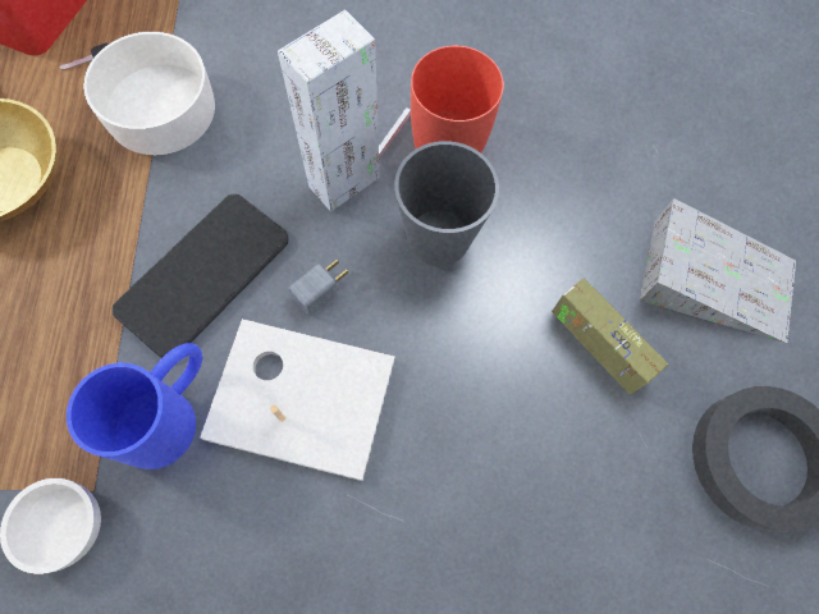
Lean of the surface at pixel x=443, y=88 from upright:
4°
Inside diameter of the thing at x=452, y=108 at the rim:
7.6 centimetres
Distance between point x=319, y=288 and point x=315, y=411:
10.2 centimetres
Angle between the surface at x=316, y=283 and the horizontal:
1°
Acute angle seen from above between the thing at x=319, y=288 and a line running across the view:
43°
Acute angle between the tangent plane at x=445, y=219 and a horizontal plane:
1°
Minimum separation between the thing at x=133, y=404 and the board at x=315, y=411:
0.8 centimetres
